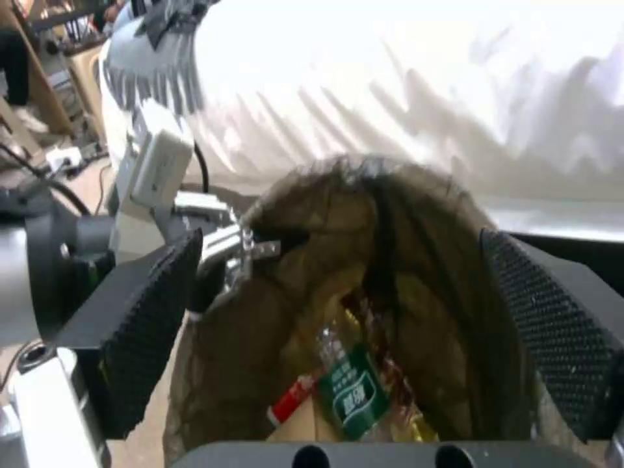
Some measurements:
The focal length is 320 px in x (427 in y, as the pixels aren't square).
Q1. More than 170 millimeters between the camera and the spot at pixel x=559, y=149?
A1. yes

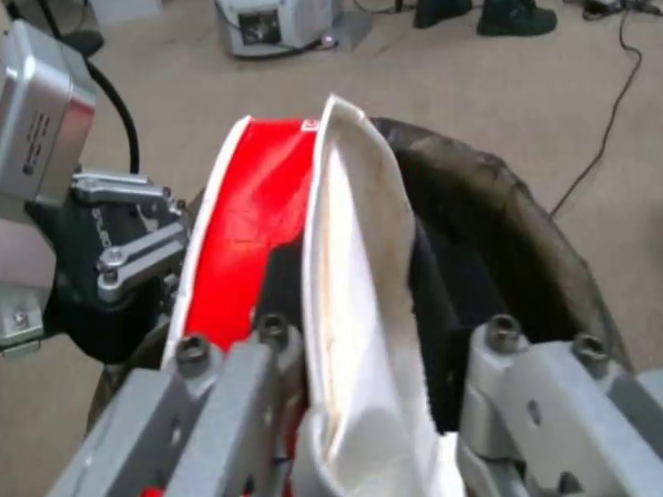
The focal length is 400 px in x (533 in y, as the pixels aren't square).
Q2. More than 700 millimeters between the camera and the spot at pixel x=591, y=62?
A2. yes

